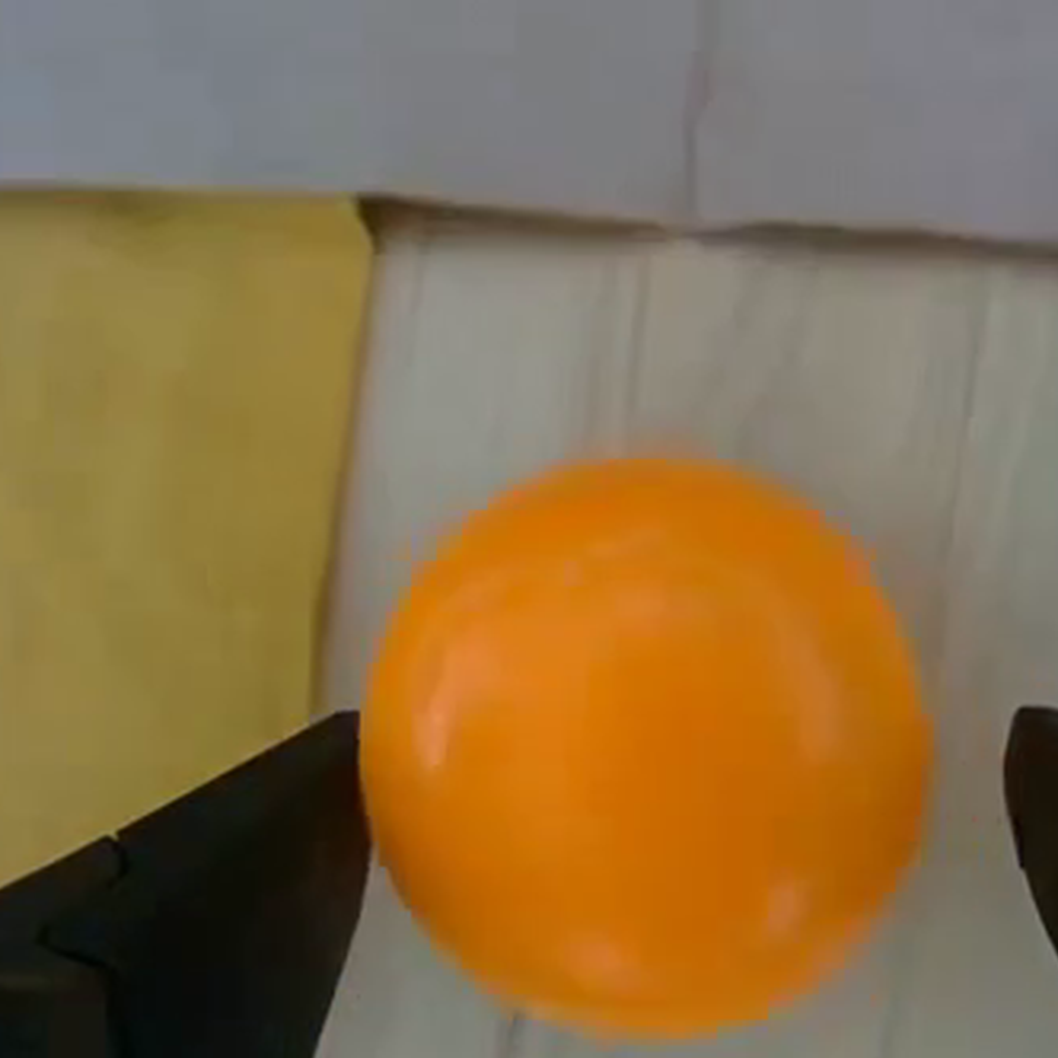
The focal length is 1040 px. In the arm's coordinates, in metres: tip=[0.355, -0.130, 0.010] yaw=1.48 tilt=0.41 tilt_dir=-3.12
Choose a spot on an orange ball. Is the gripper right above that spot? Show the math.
Orange ball: at (642, 750)
Spot straight below the gripper: (668, 764)
Gap right in the image ~ -0.002 m
Gap up in the image ~ 0.004 m
Image right, in the arm's axes = (cos(yaw), sin(yaw)) = (cos(1.48), sin(1.48)) = (0.091, 0.996)
Image up, in the arm's axes = (-sin(yaw), cos(yaw)) = (-0.996, 0.091)
Move = gap right * image right + gap up * image up = -0.002 * (0.091, 0.996) + 0.004 * (-0.996, 0.091) = (-0.004, -0.002) m
New position = tip + move = (0.355, -0.130) + (-0.004, -0.002) = (0.351, -0.132) m
Distance to move = sqrt((-0.004)**2 + (-0.002)**2) = 0.004 m
Lined up (within 0.02 m)? 0.004 < 0.02, so yes
